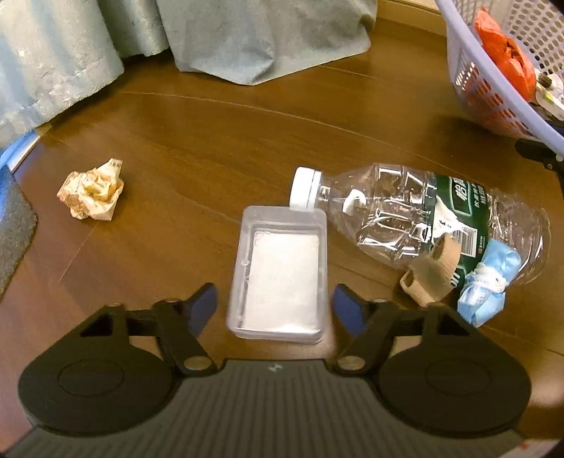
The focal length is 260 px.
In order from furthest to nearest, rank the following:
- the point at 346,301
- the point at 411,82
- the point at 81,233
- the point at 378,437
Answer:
the point at 411,82, the point at 81,233, the point at 346,301, the point at 378,437

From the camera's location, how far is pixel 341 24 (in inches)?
12.00

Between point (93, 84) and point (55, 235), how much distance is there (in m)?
0.311

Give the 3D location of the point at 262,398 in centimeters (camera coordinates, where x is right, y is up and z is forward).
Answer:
(-0.4, -3.8, 5.0)

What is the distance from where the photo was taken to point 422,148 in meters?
0.219

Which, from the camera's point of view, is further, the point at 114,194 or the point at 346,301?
the point at 114,194

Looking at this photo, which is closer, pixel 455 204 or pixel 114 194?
pixel 455 204

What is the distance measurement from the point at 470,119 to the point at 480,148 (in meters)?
0.058

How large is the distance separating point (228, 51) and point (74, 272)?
33.4 centimetres

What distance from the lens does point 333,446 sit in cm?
3.5

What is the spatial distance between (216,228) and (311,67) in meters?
0.272

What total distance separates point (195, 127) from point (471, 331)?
0.293 metres

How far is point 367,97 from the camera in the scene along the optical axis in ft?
0.874

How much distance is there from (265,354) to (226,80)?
13.51 inches

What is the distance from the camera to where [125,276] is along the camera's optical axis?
0.184m

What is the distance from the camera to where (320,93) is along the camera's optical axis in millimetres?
275

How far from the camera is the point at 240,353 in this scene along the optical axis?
0.514 ft

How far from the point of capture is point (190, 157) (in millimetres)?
240

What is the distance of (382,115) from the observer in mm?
248

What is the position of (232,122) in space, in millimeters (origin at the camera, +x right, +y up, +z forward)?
(-49, 114, 261)

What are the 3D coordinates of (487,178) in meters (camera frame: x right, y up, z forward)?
(0.208, 0.050, 0.196)

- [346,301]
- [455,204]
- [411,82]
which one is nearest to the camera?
[346,301]

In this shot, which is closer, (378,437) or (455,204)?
(378,437)
